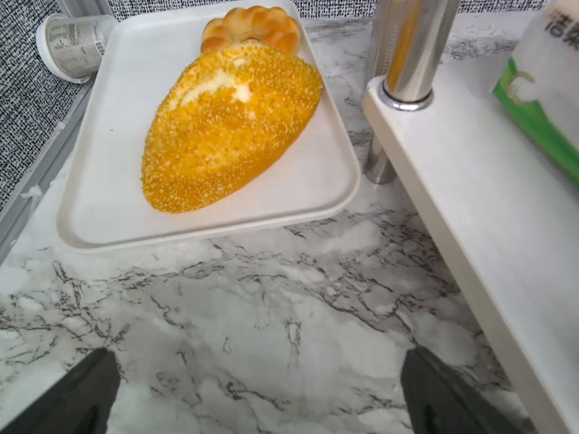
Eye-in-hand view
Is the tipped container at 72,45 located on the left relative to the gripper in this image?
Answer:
Yes
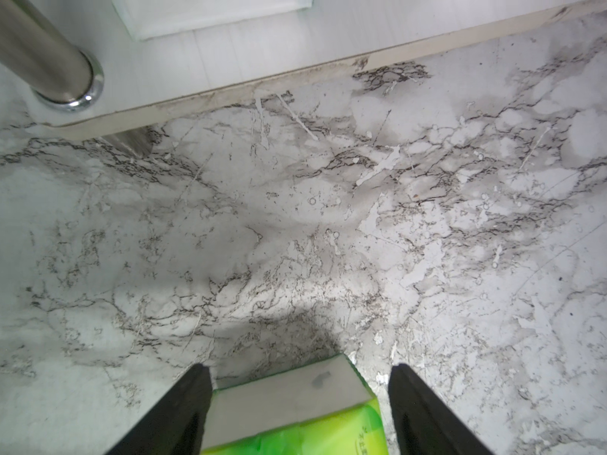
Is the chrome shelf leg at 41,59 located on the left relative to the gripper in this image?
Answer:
Yes
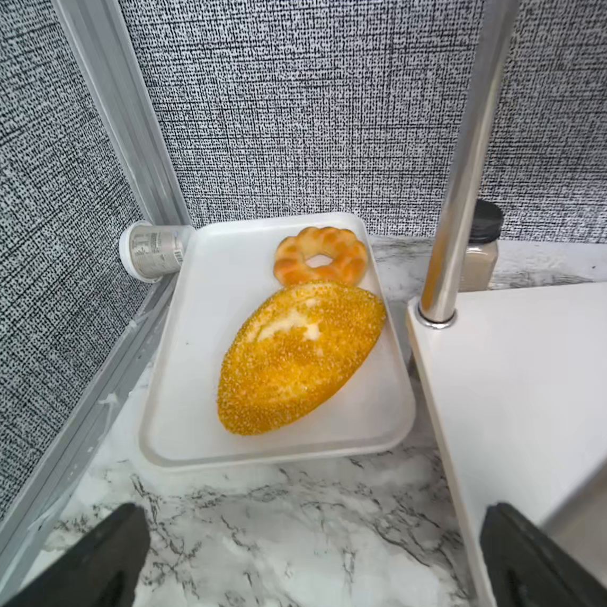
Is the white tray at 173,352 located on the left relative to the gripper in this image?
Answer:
Yes
